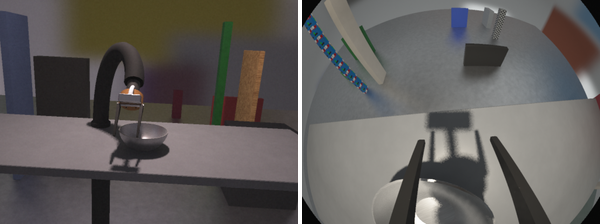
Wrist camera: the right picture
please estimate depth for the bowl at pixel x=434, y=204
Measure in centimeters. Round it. 14 cm.
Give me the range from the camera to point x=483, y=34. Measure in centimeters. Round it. 173 cm.
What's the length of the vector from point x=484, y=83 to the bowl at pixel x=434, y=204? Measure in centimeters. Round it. 128 cm.
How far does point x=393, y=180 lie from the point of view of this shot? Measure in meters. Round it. 0.16 m.
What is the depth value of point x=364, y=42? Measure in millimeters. 731 mm.
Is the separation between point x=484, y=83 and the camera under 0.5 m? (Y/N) N.
